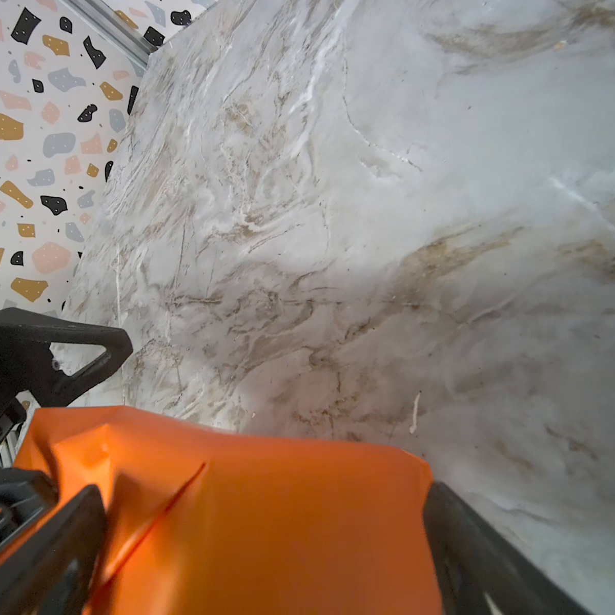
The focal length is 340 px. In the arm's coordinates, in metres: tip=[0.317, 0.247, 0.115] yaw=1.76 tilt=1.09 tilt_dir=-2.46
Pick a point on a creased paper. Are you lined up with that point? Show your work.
Creased paper: at (261, 531)
Where the gripper would land, going straight down: (267, 501)
Gap right in the picture ≈ 0.005 m
Gap up in the picture ≈ -0.006 m
Picture right, in the arm's axes = (cos(yaw), sin(yaw)) = (cos(1.76), sin(1.76)) = (-0.188, 0.982)
Picture up, in the arm's axes = (-sin(yaw), cos(yaw)) = (-0.982, -0.188)
Move = gap right * picture right + gap up * picture up = 0.005 * (-0.188, 0.982) + (-0.006) * (-0.982, -0.188) = (0.005, 0.006) m
Goal = tip + move = (0.317, 0.247) + (0.005, 0.006) = (0.322, 0.253) m
Length of the move = sqrt(0.005^2 + 0.006^2) = 0.008 m
Lined up (within 0.02 m)? 0.008 < 0.02, so yes
